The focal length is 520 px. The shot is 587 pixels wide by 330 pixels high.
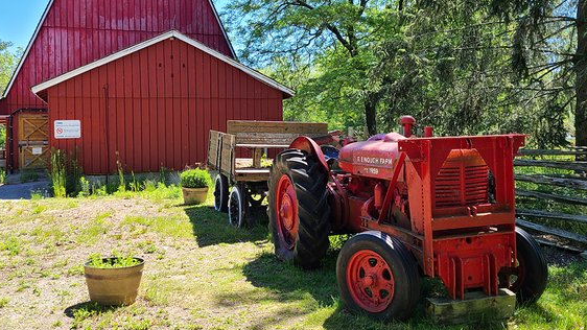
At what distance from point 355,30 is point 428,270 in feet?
50.5

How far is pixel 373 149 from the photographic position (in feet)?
17.0

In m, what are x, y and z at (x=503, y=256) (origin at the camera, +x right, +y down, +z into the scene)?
(1.74, 0.75, 4.31)

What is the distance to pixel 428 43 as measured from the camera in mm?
10632

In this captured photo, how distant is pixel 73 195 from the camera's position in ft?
44.1

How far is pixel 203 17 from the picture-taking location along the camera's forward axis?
2054 centimetres

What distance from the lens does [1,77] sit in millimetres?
63840

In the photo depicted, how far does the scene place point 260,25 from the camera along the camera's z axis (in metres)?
20.6

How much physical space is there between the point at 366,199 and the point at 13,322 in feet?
11.8

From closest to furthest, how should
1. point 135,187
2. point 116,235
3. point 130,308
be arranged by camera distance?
point 130,308
point 116,235
point 135,187

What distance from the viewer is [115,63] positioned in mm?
15223

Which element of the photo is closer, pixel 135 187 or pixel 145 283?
pixel 145 283

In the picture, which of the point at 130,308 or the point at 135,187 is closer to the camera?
the point at 130,308

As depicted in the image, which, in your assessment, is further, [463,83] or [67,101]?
[67,101]

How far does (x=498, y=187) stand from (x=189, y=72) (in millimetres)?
13052

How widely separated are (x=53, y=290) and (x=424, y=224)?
13.2ft

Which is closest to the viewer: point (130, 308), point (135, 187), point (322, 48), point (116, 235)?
point (130, 308)

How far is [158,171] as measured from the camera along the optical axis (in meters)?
15.8

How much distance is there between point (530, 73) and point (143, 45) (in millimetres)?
10798

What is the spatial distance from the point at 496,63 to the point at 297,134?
13.2 ft

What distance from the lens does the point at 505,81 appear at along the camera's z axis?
9.17 meters

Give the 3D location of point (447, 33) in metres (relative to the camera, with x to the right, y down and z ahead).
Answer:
(3.37, -2.86, 11.22)

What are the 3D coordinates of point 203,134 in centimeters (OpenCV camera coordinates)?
(-286, -98, 1644)
